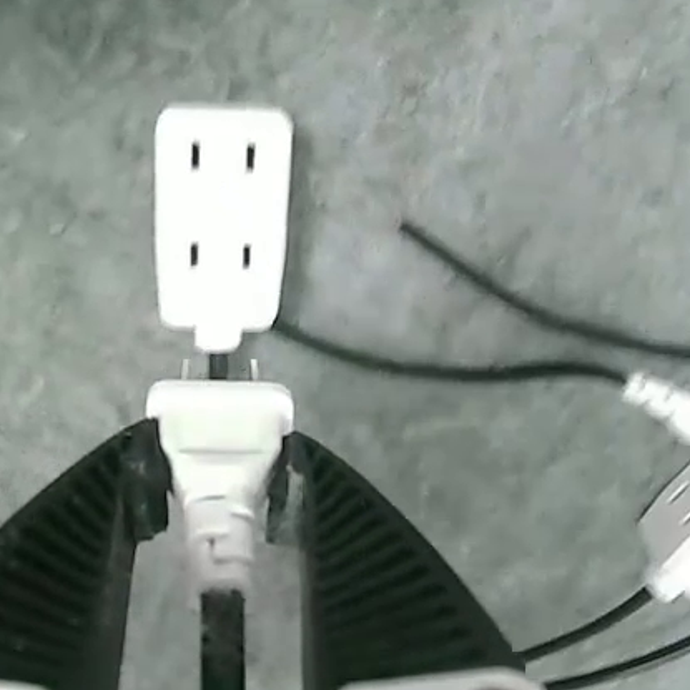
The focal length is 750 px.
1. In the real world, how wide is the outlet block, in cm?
My estimate is 2.9 cm.
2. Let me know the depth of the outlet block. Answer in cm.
16.3 cm.
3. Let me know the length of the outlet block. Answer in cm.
I'd put the outlet block at 5.6 cm.
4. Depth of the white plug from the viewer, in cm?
Approximately 12.5 cm.
